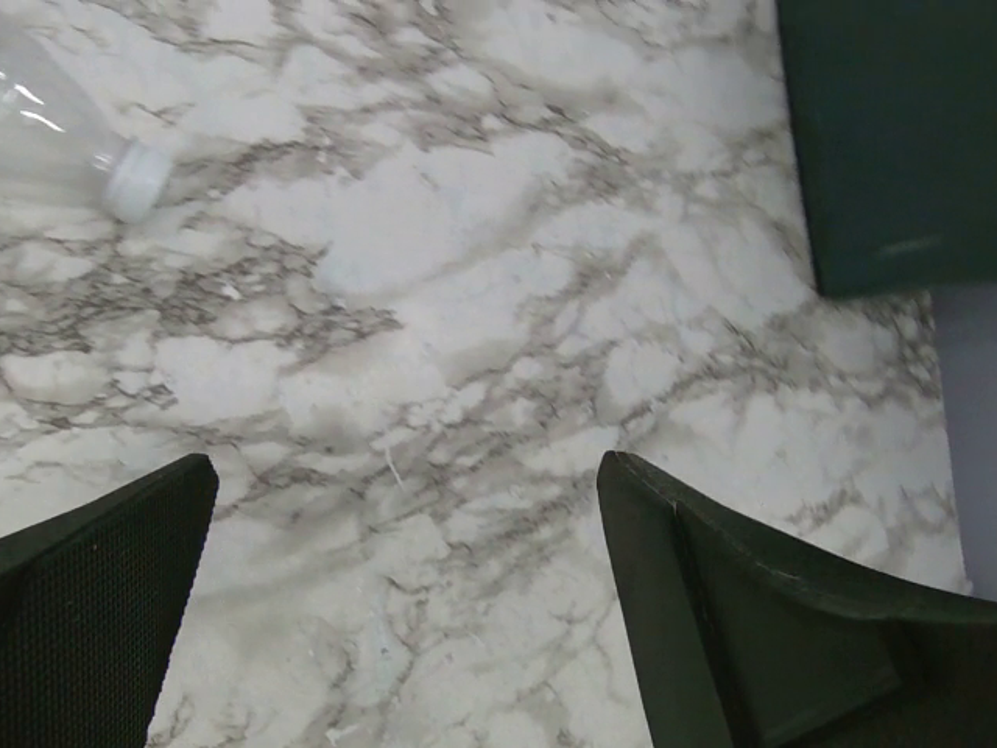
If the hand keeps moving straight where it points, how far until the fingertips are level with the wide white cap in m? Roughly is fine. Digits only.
0.15
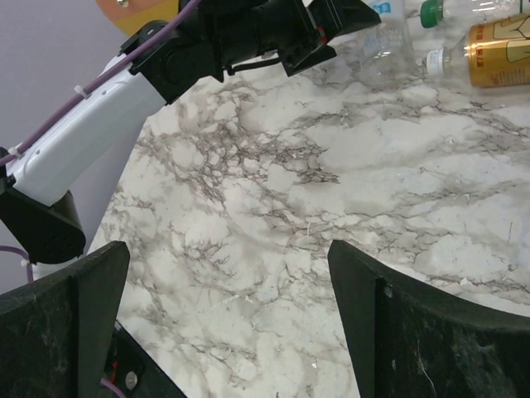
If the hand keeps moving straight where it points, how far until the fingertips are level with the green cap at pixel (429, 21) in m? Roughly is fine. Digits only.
0.36
